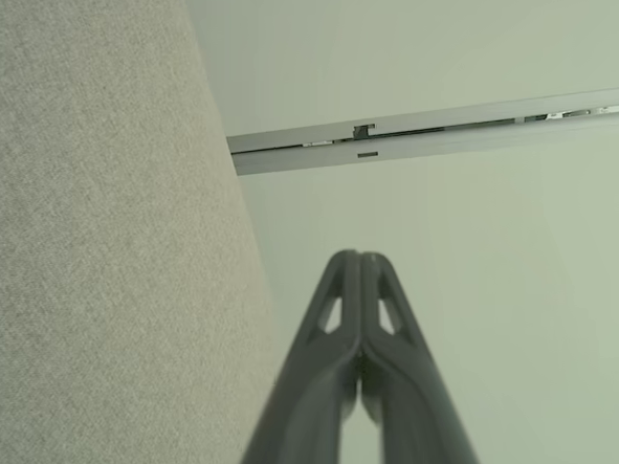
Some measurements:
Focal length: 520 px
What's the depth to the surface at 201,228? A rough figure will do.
0.39 metres
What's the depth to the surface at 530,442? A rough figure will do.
1.16 metres
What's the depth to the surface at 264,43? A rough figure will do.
0.80 metres
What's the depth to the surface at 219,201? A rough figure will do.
0.43 metres
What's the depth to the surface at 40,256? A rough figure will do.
0.22 metres
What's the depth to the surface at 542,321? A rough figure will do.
0.99 metres
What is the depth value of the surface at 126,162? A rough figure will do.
0.29 metres
